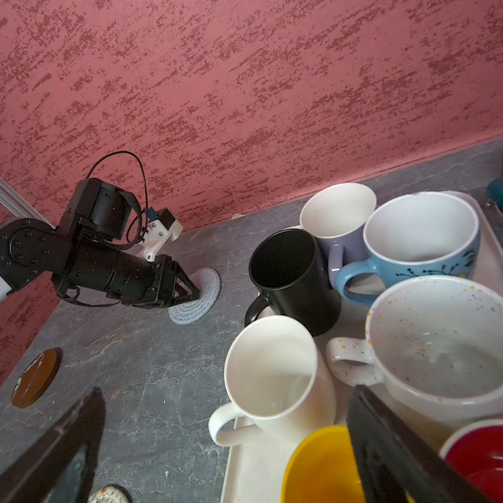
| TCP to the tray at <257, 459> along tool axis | 0.100 m |
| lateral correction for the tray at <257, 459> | right |
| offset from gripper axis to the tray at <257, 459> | 0.037 m right and 0.221 m down |
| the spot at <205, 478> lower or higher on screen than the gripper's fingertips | lower |
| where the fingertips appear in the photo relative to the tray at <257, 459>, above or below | above |
